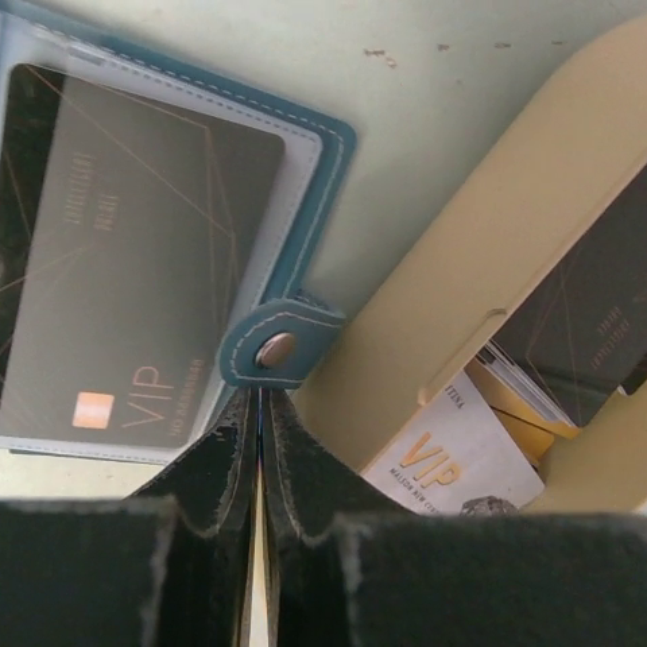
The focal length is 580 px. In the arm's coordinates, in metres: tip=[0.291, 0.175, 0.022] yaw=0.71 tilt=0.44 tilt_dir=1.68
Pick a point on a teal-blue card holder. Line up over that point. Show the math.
Teal-blue card holder: at (316, 148)
Going straight down, the gripper lands at: (248, 365)
Offset right in the picture ≈ 0.016 m
Offset up in the picture ≈ 0.057 m
Picture right, in the arm's axes = (cos(yaw), sin(yaw)) = (cos(0.71), sin(0.71)) = (0.758, 0.652)
Picture up, in the arm's axes = (-sin(yaw), cos(yaw)) = (-0.652, 0.758)
Move = offset right · picture right + offset up · picture up = 0.016 · (0.758, 0.652) + 0.057 · (-0.652, 0.758) = (-0.025, 0.054) m
Target = tip + move = (0.291, 0.175) + (-0.025, 0.054) = (0.266, 0.229) m
Length of the move = √((-0.025)² + 0.054²) = 0.060 m
Lined up before moving (within 0.02 m)? 0.060 ≥ 0.02, so no
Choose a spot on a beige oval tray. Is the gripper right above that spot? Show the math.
Beige oval tray: at (444, 243)
Going straight down, the gripper lands at: (248, 365)
Offset right in the picture ≈ 0.043 m
Offset up in the picture ≈ 0.038 m
Picture right, in the arm's axes = (cos(yaw), sin(yaw)) = (cos(0.71), sin(0.71)) = (0.758, 0.652)
Picture up, in the arm's axes = (-sin(yaw), cos(yaw)) = (-0.652, 0.758)
Move = offset right · picture right + offset up · picture up = 0.043 · (0.758, 0.652) + 0.038 · (-0.652, 0.758) = (0.008, 0.057) m
Target = tip + move = (0.291, 0.175) + (0.008, 0.057) = (0.299, 0.232) m
Length of the move = √(0.008² + 0.057²) = 0.058 m
Lined up (within 0.02 m)? 0.058 ≥ 0.02, so no
